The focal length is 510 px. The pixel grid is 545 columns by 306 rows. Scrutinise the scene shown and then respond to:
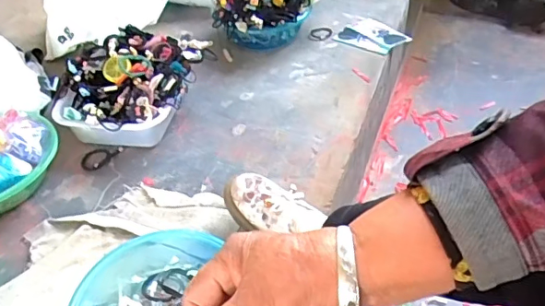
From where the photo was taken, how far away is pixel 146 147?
95.4 cm

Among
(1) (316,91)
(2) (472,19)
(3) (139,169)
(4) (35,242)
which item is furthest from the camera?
(2) (472,19)

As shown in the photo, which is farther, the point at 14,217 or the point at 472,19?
the point at 472,19

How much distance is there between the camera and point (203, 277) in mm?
312

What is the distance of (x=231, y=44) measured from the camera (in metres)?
1.164

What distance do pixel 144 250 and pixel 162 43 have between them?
0.450 meters

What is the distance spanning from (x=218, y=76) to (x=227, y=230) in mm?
445

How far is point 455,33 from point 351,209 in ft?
3.596

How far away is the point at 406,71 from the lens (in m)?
1.433

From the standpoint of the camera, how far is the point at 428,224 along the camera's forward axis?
0.283 m

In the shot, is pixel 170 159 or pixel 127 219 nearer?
pixel 127 219

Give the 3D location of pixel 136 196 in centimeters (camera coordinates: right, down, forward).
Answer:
(-22.5, 7.3, 85.5)

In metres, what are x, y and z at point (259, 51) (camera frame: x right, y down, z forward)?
(-0.030, -0.236, 1.184)

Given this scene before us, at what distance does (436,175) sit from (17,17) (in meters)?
1.468

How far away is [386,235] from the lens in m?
0.285

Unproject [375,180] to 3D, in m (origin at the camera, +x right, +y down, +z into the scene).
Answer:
(0.227, 0.060, 1.123)

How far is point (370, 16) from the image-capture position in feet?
4.233

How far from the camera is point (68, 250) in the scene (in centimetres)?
78.2

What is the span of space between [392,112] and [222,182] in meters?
0.603

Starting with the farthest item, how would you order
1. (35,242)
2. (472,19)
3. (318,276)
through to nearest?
(472,19) → (35,242) → (318,276)

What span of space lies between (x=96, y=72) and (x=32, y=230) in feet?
1.000

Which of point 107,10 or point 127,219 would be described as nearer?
point 127,219

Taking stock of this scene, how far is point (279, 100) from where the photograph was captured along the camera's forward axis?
105.0 centimetres
